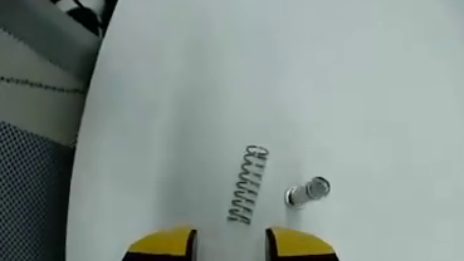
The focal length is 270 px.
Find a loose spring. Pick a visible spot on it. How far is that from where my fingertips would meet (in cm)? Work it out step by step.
Where the fingertips would meet: pixel (229, 237), depth ≈ 12.5 cm
Loose spring: pixel (247, 183), depth ≈ 17.5 cm
Forward = object depth - fingertip depth = 17.5 - 12.5 = 5.0 cm
Right of the fingertips ≈ 1.3 cm
Down from the fingertips ≈ -1.6 cm
Total distance = sqrt(forward^2 + right^2 + down^2) = sqrt(5.0^2 + 1.3^2 + (-1.6)^2) = 5.4 cm
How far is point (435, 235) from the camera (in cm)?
14.3
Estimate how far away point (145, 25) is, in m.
0.24
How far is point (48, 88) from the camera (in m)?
0.20
